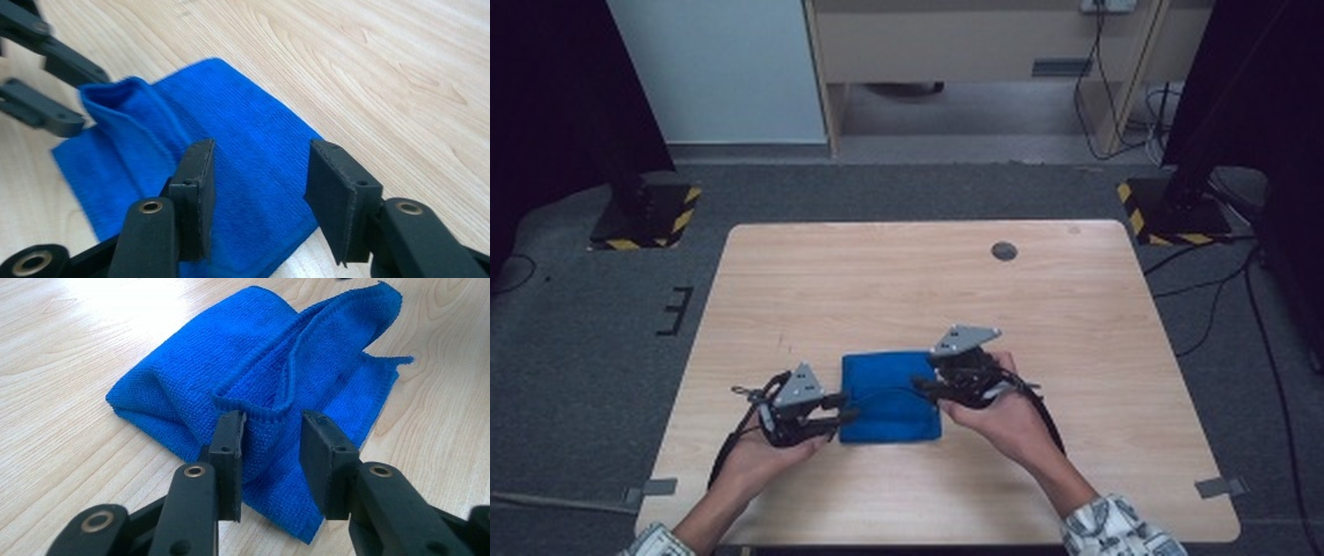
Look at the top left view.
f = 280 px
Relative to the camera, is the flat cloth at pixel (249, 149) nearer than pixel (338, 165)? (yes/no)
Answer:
no
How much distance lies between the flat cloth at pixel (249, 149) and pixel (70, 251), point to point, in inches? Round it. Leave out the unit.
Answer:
5
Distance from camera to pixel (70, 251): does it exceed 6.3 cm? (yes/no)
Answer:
yes
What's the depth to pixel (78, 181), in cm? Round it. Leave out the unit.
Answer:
17
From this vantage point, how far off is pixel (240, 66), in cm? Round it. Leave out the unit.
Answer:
25
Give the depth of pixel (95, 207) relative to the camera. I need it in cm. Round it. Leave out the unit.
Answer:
16
